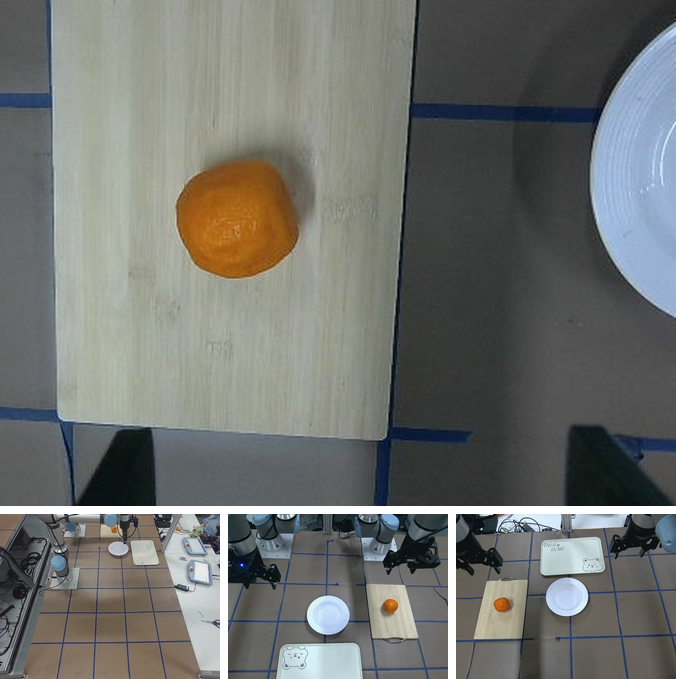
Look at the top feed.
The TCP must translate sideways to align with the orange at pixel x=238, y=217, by 5.2 cm left.
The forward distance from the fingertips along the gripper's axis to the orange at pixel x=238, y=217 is 24.6 cm.
